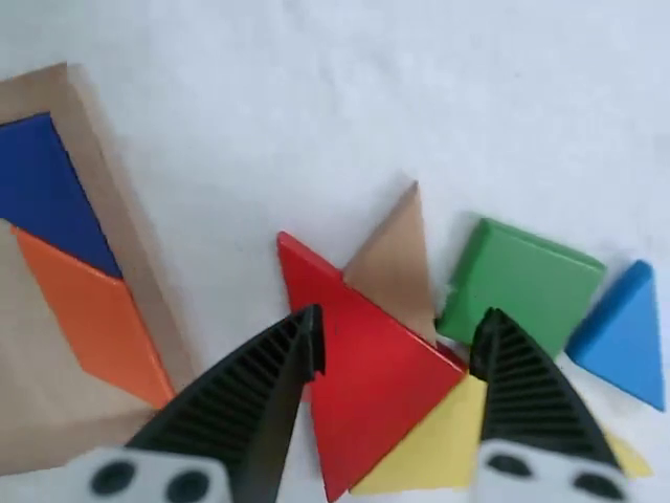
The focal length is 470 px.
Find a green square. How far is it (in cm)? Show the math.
Location: (515, 271)
Edge pixels: (455, 272), (581, 319)
Size in the image = sqrt((581 - 455)^2 + (319 - 272)^2) = 134 px
Real size: about 3.7 cm
Depth = focal length * real size / size in the image = 470 * 3.7 / 134 = 13.0 cm
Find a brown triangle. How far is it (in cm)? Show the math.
Location: (387, 269)
Edge pixels: (343, 273), (426, 263)
Size in the image = sqrt((426 - 343)^2 + (273 - 263)^2) = 84 px
Real size: about 2.4 cm
Depth = focal length * real size / size in the image = 470 * 2.4 / 84 = 13.4 cm
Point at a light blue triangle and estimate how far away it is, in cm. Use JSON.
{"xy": [615, 343], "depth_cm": 13.5}
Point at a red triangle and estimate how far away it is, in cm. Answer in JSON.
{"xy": [384, 379], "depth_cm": 14.6}
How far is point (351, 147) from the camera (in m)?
0.130
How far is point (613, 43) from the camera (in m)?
0.118
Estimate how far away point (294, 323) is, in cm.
11.6
